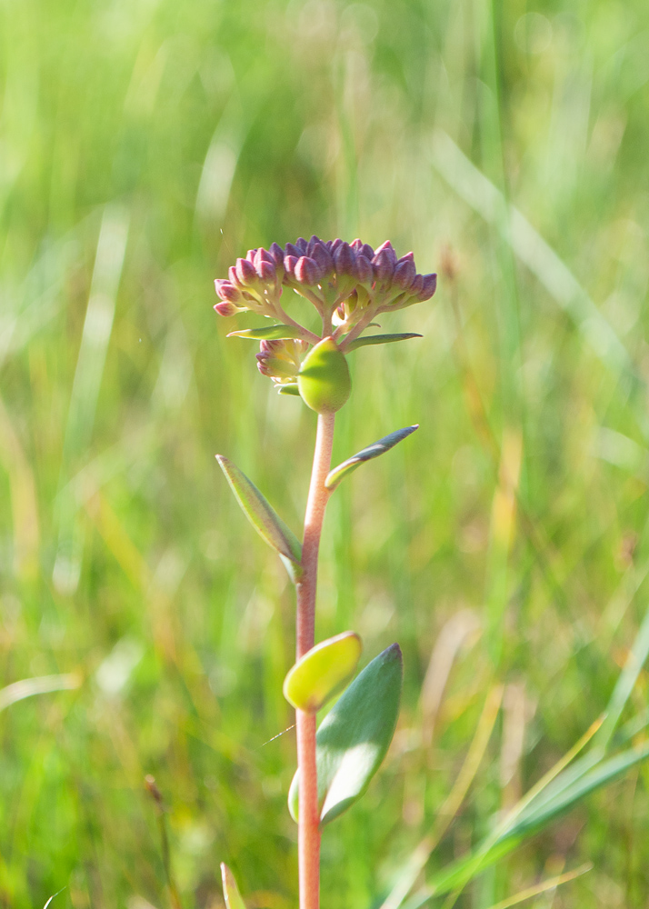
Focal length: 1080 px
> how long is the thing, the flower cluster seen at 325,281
4.5cm end to end.
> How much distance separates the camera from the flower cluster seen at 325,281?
Its depth is about 21.9cm.
